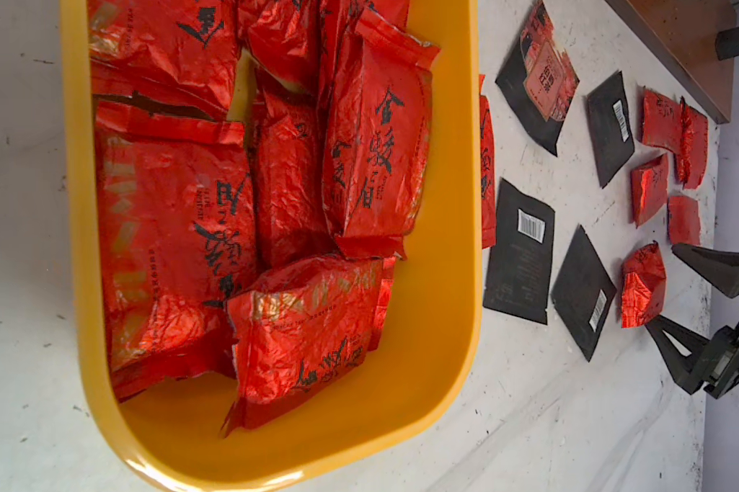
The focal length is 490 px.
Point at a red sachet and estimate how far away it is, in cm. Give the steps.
Position in the image: (178, 257)
Endpoints: (170, 116), (185, 377)
Apparent span = √((185 − 170)² + (377 − 116)²) = 261 px
Physical span ≈ 9.1 cm
Depth = focal length × physical span / apparent span = 490 × 9.1 / 261 = 17.1 cm
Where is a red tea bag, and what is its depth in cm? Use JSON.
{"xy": [380, 117], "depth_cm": 20.7}
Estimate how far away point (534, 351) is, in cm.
38.4
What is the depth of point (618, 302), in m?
0.488
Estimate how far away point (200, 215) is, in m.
0.186
